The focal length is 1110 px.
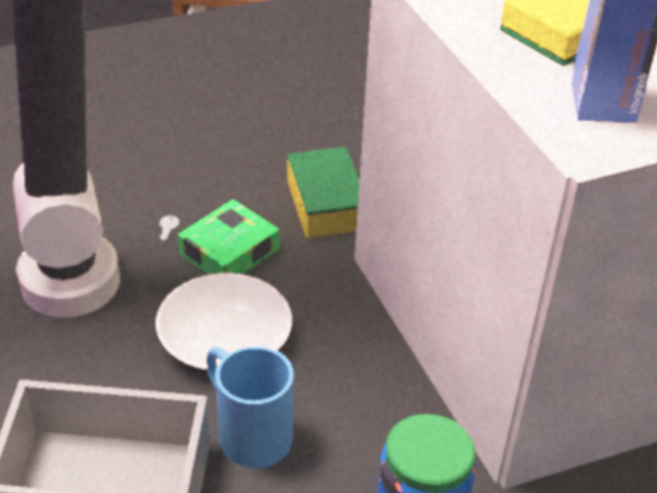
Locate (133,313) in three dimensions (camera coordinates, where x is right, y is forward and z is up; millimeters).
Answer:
(-197, 1110, -67)

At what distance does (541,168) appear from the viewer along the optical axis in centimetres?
77.6

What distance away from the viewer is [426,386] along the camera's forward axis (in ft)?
3.445

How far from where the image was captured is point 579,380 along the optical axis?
89.9cm

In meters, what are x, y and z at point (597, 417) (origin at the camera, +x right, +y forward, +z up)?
(0.222, 0.946, -0.143)

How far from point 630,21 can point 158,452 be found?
52.8 centimetres

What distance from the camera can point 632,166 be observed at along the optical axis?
0.757m

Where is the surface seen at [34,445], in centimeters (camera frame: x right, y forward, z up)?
(-26.5, 97.6, -18.0)

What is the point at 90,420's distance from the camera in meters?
0.971

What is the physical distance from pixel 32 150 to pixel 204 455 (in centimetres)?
31.6

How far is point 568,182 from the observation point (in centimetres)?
75.2

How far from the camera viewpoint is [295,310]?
112.0cm

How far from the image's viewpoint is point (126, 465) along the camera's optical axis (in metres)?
0.964

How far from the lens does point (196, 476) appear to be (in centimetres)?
91.9
